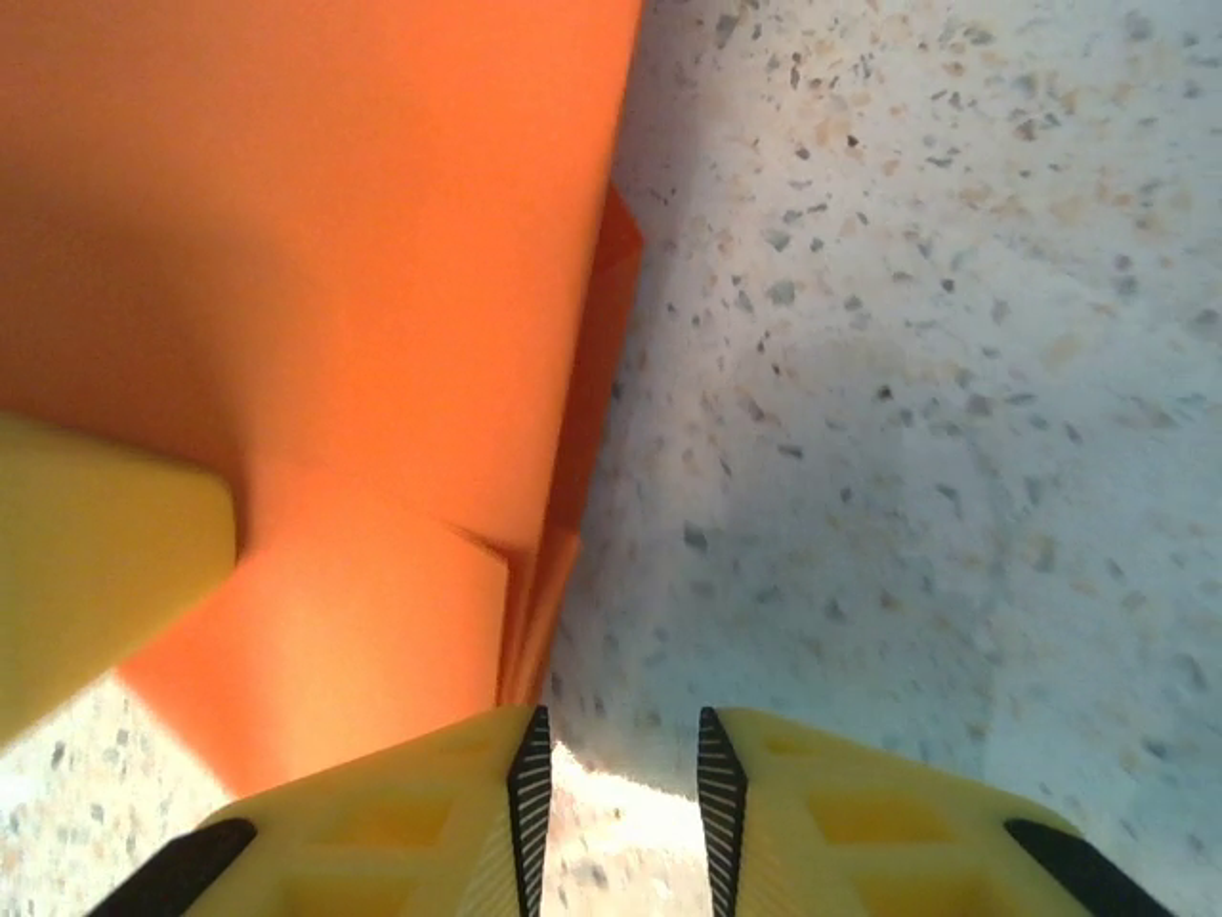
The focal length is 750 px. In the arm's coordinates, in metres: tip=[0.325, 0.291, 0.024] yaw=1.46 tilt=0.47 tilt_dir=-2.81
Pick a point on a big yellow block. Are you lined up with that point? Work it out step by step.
Big yellow block: pixel (117, 535)
Going straight down, the gripper lands at: (646, 700)
Offset right in the image ≈ -0.056 m
Offset up in the image ≈ 0.027 m
Image right, in the arm's axes = (cos(yaw), sin(yaw)) = (cos(1.46), sin(1.46)) = (0.111, 0.994)
Image up, in the arm's axes = (-sin(yaw), cos(yaw)) = (-0.994, 0.111)
Move = offset right × image right + offset up × image up = -0.056 × (0.111, 0.994) + 0.027 × (-0.994, 0.111) = (-0.033, -0.053) m
New position = tip + move = (0.325, 0.291) + (-0.033, -0.053) = (0.292, 0.238) m
Length of the move = √((-0.033)² + (-0.053)²) = 0.062 m
Lined up (within 0.02 m)? 0.062 ≥ 0.02, so no
